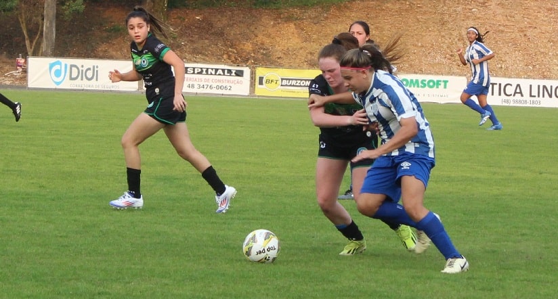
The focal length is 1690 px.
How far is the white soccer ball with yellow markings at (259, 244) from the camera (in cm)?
1141.4
